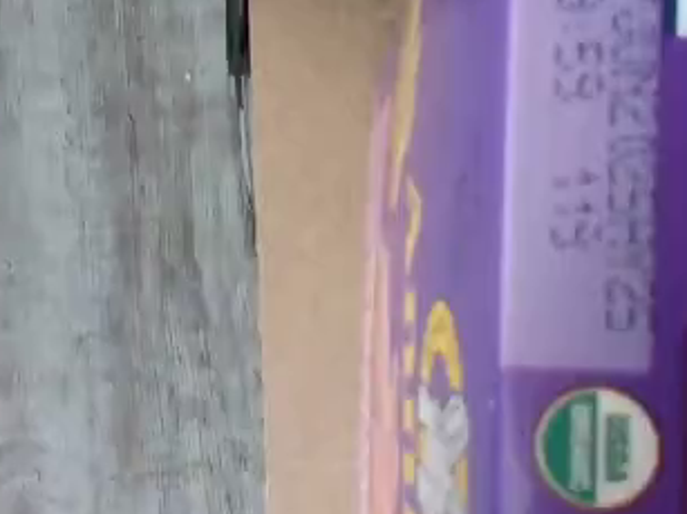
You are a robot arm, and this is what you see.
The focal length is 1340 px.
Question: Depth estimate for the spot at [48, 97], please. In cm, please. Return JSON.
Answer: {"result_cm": 38.5}

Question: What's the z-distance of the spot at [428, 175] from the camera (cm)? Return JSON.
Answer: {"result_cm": 16.0}

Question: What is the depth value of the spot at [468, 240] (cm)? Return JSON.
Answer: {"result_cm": 13.2}

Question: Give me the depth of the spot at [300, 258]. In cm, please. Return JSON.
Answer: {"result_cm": 31.5}

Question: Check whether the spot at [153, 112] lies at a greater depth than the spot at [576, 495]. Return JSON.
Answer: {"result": true}

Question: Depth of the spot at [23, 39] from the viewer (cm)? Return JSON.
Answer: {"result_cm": 38.5}

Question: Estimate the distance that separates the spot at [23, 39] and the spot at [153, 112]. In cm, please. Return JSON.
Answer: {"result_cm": 4.3}

